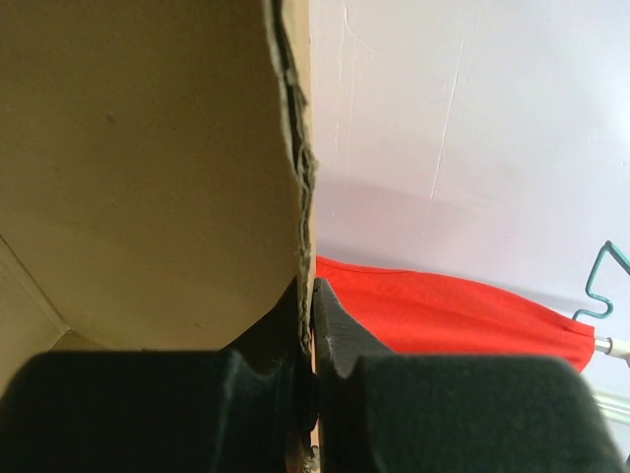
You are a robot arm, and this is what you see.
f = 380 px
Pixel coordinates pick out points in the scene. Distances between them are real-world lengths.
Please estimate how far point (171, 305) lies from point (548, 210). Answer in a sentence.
A straight line from point (171, 305) to point (548, 210) would be 0.524 m long.
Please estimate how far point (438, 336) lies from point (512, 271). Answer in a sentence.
A straight line from point (438, 336) to point (512, 271) would be 0.256 m long.
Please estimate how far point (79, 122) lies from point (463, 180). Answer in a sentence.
A straight line from point (79, 122) to point (463, 180) would be 0.502 m long.
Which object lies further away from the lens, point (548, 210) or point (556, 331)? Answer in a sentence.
From the camera's viewpoint, the farther of point (548, 210) and point (556, 331) is point (548, 210).
